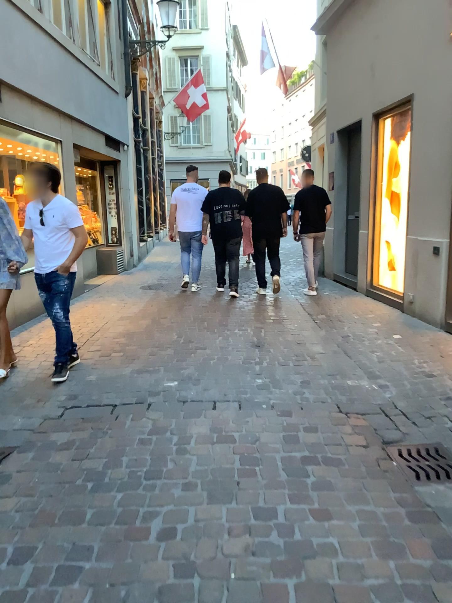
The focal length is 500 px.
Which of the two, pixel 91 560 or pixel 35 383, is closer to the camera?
pixel 91 560

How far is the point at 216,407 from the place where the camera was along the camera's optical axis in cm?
325

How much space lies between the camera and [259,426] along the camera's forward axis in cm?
292

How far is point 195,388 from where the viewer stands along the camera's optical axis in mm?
3627

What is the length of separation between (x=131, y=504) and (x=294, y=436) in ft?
3.16

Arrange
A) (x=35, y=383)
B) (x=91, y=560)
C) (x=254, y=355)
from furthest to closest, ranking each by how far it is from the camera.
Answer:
(x=254, y=355) → (x=35, y=383) → (x=91, y=560)

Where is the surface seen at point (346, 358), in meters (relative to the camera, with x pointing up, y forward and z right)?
(-0.55, 4.36, 1.05)

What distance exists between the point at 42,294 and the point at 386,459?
272 cm

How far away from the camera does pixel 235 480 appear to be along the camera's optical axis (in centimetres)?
241

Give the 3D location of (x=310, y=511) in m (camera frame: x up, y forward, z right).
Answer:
(-0.90, 2.11, 0.36)

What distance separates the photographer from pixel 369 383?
3.72 meters

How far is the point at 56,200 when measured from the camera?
12.8 ft

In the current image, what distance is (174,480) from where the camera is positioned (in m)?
2.33

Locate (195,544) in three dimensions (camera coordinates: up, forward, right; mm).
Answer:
(-930, 1878, -111)

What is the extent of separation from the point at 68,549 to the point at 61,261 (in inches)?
93.9

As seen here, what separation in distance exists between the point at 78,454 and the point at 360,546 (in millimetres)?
1537

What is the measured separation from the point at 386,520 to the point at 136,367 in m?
2.50

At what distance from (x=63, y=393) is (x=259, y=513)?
1.94 metres

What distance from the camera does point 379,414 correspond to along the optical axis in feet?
10.4

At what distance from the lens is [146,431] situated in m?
2.83

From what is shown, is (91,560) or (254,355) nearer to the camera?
(91,560)

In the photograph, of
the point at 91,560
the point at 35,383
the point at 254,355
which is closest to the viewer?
the point at 91,560
